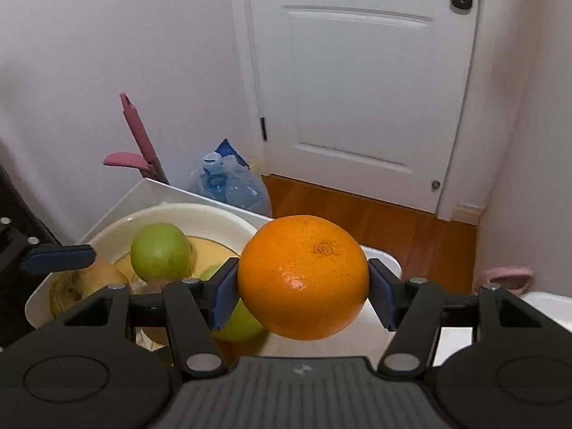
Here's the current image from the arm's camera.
nearest pick (the large orange located at column 302, row 279, the fruit bowl located at column 205, row 222): large orange
estimated width of the large orange located at column 302, row 279 (centimeters): 4.8
